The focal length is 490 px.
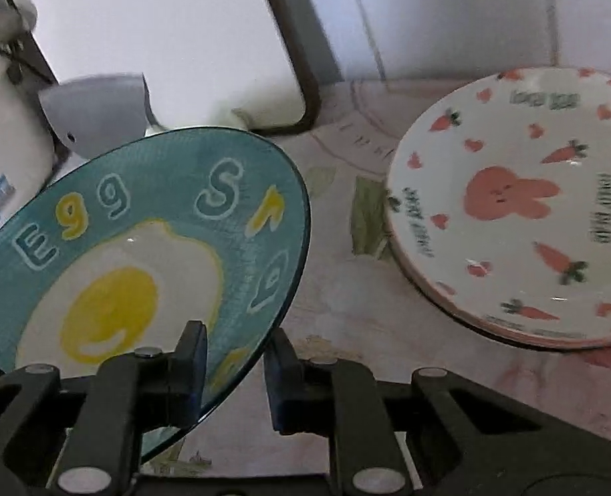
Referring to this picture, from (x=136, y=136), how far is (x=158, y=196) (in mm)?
264

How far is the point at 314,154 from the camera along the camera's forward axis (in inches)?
15.13

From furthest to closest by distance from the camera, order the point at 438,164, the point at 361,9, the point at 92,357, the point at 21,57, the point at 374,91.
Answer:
1. the point at 21,57
2. the point at 374,91
3. the point at 361,9
4. the point at 438,164
5. the point at 92,357

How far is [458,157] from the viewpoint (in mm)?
300

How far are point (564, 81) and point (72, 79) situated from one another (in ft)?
1.48

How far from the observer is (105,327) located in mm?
193

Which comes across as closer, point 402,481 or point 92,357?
point 402,481

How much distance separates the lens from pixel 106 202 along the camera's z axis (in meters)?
0.23

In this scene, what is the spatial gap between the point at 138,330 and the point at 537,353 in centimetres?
19.2

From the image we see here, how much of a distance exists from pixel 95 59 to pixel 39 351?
33.8 centimetres

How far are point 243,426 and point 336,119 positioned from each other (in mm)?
251

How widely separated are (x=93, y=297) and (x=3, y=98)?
37.1 centimetres

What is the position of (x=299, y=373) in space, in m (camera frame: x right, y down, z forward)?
(-0.001, 0.025, 0.100)

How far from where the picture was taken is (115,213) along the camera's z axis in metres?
0.23

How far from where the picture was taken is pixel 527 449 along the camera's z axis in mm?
65

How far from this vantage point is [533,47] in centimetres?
34.7

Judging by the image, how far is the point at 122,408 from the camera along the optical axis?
7.4 cm

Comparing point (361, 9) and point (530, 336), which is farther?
point (361, 9)

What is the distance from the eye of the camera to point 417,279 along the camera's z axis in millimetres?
239

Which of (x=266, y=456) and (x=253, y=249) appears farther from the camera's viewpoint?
(x=266, y=456)

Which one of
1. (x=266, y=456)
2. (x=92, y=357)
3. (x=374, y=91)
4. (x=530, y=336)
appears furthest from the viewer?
(x=374, y=91)

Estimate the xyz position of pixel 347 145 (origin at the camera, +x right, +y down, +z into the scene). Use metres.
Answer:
(0.033, -0.077, 0.377)

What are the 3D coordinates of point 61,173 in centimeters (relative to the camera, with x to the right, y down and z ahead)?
(-27.9, -8.5, 52.4)
